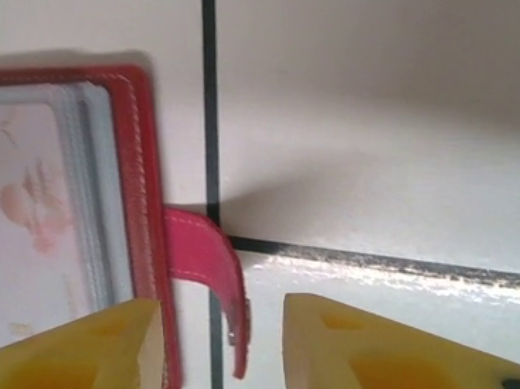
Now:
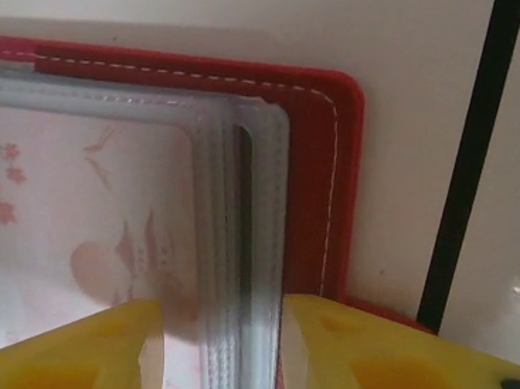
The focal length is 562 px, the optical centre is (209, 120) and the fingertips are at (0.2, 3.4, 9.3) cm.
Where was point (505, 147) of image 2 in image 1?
[225, 93]
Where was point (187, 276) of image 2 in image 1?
[63, 194]
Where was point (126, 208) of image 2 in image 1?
[26, 158]
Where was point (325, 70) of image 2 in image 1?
[125, 64]
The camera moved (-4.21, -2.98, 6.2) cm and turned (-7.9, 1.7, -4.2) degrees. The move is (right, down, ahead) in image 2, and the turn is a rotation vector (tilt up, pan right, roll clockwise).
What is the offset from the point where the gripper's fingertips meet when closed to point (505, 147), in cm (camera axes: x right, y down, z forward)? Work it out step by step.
Match in image 1: (225, 93)
Lens distortion: small
Corrected for the turn = (225, 93) rotated by (7.9, -1.7, 4.2) degrees = (213, 15)
Disparity in x = 213 − 505 = -292 px
Pixels from centre = 213 − 209 = 4 px
Depth = (focal length × move right − pixels from centre × move ahead) ÷ disparity = (562 × (-4.21) − 4 × 6.2) ÷ (-292) = (-2366.02 − 24.8) ÷ (-292) = -2390.82 ÷ (-292) = 8.2 cm
Right of the camera = (x − centre x) × depth ÷ focal length = (505 − 209) × 8.2 ÷ 562 = 4.3 cm
Down from the camera = (y − centre y) × depth ÷ focal length = (147 − 120) × 8.2 ÷ 562 = 0.4 cm
Offset = (right, down, depth) − fingertips = (4.3, 0.4, 8.2) − (0.2, 3.4, 9.3) = (4.1, -3.0, -1.1) cm
Would the fingertips close on that exact spot? no
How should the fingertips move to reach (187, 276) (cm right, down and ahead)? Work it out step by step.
Match in image 1: (63, 194)
Lens distortion: small
Corrected for the turn = (63, 194) rotated by (7.9, -1.7, 4.2) degrees = (44, 105)
Disparity in y = 105 − 276 = -171 px
Pixels from centre = 105 − 120 = -15 px
Depth = (focal length × move down − pixels from centre × move ahead) ÷ disparity = (562 × (-2.98) − (-15) × 6.2) ÷ (-171) = (-1674.76 − (-93)) ÷ (-171) = -1581.76 ÷ (-171) = 9.3 cm
Right of the camera = (x − centre x) × depth ÷ focal length = (187 − 209) × 9.3 ÷ 562 = -0.4 cm
Down from the camera = (y − centre y) × depth ÷ focal length = (276 − 120) × 9.3 ÷ 562 = 2.6 cm
Offset = (right, down, depth) − fingertips = (-0.4, 2.6, 9.3) − (0.2, 3.4, 9.3) = (-0.6, -0.8, 0.0) cm
Would the fingertips close on that exact spot? yes
